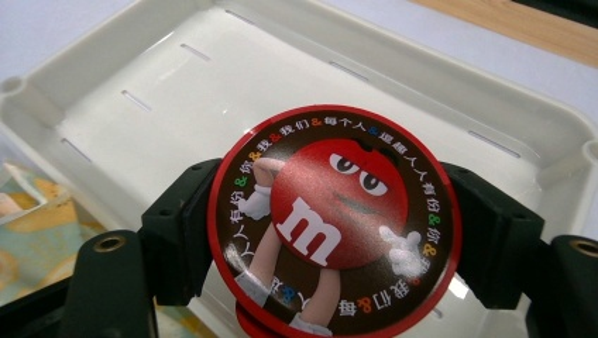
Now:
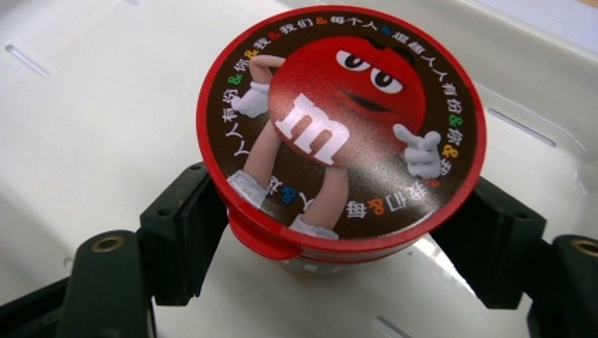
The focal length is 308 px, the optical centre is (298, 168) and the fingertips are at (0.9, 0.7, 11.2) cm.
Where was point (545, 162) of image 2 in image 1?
[511, 169]
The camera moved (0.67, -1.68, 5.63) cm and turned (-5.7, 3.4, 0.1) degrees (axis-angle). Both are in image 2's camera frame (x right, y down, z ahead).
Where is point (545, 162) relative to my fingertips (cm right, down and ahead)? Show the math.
Match in image 1: (511, 169)
Lens distortion: small
Corrected for the turn = (511, 169) rotated by (5.7, -3.4, -0.1) degrees = (486, 138)
Disparity in x = 486 − 545 = -59 px
Pixels from centre = 486 − 298 = 188 px
Depth = (focal length × move right − pixels from centre × move ahead) ÷ disparity = (308 × 0.67 − 188 × 5.63) ÷ (-59) = (206.36 − 1058.44) ÷ (-59) = -852.08 ÷ (-59) = 14.4 cm
Right of the camera ≈ 11.7 cm
Down from the camera ≈ -0.3 cm
From the fingertips = (right, down, depth) − fingertips = (11.7, -0.3, 14.4) − (0.9, 0.7, 11.2) = (10.8, -1.0, 3.2) cm
Between the fingers? no
